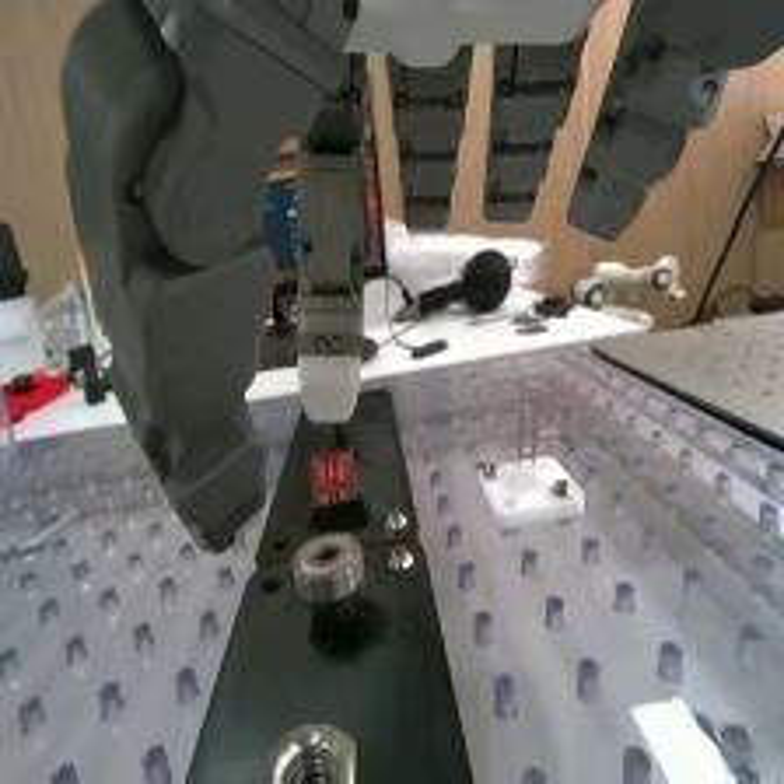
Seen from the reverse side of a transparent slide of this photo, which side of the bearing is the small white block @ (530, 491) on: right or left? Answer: left
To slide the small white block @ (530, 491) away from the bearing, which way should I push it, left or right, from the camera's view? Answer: right
